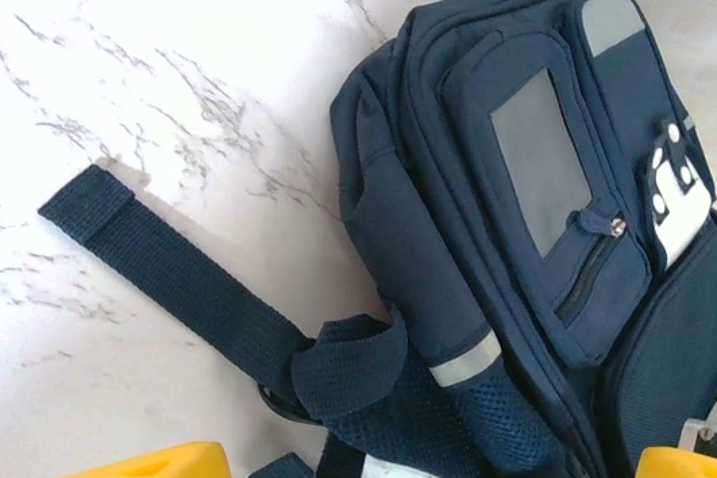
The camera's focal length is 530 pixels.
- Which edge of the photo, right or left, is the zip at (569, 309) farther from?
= left
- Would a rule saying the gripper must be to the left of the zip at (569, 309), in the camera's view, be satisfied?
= yes
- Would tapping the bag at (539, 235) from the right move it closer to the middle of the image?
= yes
